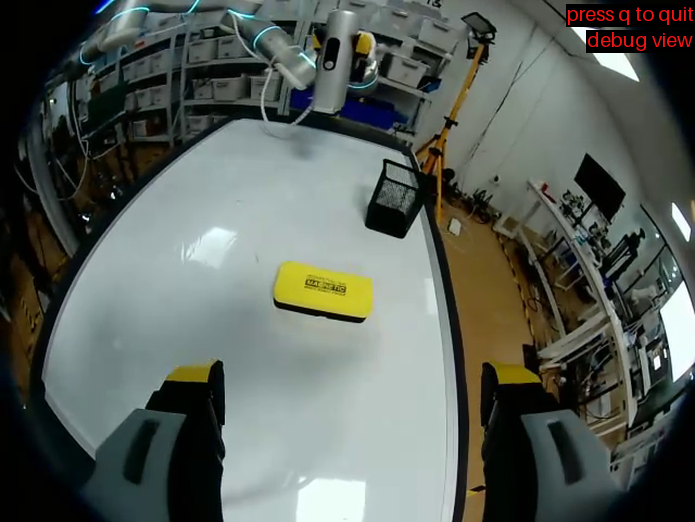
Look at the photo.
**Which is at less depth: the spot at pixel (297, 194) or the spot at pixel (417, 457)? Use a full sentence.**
Of the spot at pixel (297, 194) and the spot at pixel (417, 457), the one in front from the camera's view is the spot at pixel (417, 457).

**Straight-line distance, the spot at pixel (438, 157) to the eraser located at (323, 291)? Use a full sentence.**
From the spot at pixel (438, 157) to the eraser located at (323, 291) it is 174.2 cm.

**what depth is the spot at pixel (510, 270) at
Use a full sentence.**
The z-distance from the camera to the spot at pixel (510, 270) is 185.4 cm.

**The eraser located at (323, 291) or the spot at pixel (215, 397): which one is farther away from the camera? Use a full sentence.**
Ranking the eraser located at (323, 291) and the spot at pixel (215, 397) by depth, the farther comes out as the eraser located at (323, 291).

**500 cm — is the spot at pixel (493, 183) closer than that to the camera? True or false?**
true

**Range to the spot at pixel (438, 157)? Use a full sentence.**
In this image, the depth of the spot at pixel (438, 157) is roughly 157.5 cm.

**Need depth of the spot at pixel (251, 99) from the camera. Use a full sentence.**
The range from the camera to the spot at pixel (251, 99) is 146.2 cm.

